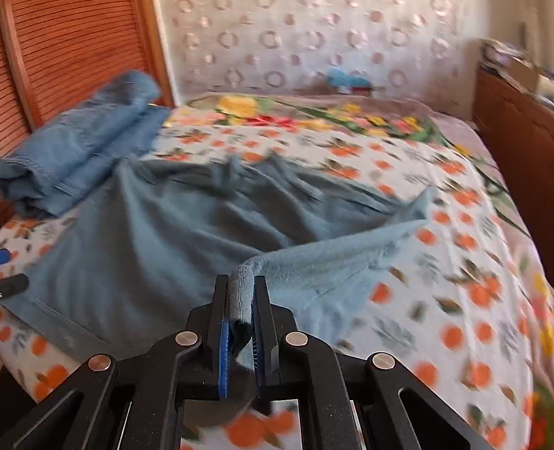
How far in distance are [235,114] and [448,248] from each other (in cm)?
103.4

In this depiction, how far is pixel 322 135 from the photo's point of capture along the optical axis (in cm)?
38.1

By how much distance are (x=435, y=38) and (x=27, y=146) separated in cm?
195.8

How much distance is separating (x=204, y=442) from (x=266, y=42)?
1.976 meters

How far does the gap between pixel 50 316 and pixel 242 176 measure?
9.05 inches

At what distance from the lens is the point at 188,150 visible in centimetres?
37.4

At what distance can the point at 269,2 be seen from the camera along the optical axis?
140.3 centimetres

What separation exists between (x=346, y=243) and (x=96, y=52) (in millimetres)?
1090

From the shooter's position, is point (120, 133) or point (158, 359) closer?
point (158, 359)

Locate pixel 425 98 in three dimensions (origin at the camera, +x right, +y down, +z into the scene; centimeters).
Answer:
(98.5, -78.8, 153.6)

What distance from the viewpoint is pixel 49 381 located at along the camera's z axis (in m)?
0.133

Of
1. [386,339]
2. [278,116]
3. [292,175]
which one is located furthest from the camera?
[278,116]

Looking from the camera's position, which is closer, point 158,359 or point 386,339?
point 158,359

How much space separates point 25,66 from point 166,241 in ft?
2.730

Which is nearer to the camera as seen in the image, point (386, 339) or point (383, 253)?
point (386, 339)

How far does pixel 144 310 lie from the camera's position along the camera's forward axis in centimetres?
18.4

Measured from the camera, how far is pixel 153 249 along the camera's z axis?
0.226m

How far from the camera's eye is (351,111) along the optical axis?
110.1cm

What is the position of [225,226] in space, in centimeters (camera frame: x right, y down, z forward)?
(-4.4, 0.2, 24.4)

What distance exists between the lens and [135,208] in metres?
0.266

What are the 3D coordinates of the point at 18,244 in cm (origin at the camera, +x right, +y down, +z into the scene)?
(-31.3, 2.9, 24.3)

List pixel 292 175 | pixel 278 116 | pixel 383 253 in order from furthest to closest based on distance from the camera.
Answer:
pixel 278 116 > pixel 292 175 > pixel 383 253

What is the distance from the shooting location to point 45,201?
27.7 centimetres
